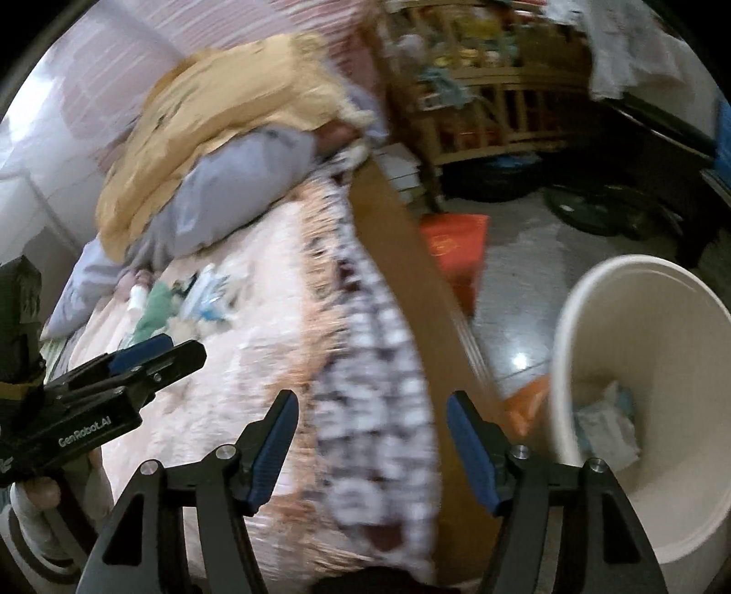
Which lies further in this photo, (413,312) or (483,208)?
(483,208)

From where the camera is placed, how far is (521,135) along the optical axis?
73.5 cm

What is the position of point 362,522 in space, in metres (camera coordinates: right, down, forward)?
(-0.003, 0.114, 0.133)

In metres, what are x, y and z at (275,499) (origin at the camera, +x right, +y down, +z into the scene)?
(-0.060, 0.114, 0.151)

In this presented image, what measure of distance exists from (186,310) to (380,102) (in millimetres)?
1285

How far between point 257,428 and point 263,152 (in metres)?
0.400

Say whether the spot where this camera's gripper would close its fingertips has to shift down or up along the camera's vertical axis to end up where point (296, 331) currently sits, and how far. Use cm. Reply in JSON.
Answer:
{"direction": "up", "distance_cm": 3.0}

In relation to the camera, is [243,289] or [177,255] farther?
[177,255]

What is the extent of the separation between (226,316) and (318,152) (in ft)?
0.925

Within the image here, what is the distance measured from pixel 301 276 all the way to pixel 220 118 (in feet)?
1.033

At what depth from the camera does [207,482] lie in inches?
2.38

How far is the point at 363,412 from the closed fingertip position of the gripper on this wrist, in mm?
38

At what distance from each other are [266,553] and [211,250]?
0.476 meters

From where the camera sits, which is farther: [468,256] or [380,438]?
[468,256]

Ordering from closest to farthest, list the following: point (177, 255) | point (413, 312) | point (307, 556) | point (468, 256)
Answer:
point (307, 556) → point (413, 312) → point (177, 255) → point (468, 256)

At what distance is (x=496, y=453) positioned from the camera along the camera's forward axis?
7.4 centimetres

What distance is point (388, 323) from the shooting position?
7.76 inches

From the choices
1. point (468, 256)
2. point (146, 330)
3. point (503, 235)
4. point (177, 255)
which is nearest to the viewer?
point (146, 330)

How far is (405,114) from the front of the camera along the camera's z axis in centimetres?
87.3

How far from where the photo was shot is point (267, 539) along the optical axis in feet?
0.445

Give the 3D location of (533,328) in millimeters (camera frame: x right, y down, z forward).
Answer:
(427, 12, 639)

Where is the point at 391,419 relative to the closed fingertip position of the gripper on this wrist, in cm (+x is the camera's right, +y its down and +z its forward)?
(1.3, 2.0, 3.0)

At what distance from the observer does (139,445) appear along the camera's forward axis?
24.0 centimetres

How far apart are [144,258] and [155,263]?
3.2 cm

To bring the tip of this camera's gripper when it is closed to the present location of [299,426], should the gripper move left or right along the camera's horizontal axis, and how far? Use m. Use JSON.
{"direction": "left", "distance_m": 0.048}

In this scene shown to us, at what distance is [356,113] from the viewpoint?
0.377 meters

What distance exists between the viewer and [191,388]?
0.853 ft
